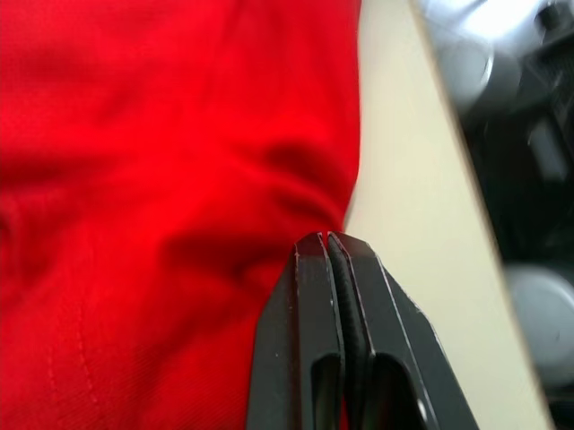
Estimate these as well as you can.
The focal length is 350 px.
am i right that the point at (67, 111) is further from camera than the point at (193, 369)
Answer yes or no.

yes

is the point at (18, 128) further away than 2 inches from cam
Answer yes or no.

yes

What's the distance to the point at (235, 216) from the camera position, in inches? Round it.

~3 inches

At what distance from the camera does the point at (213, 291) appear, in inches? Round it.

~3 inches

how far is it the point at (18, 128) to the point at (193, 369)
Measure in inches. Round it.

~3 inches

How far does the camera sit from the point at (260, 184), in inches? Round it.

~4 inches

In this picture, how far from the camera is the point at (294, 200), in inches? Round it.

~4 inches

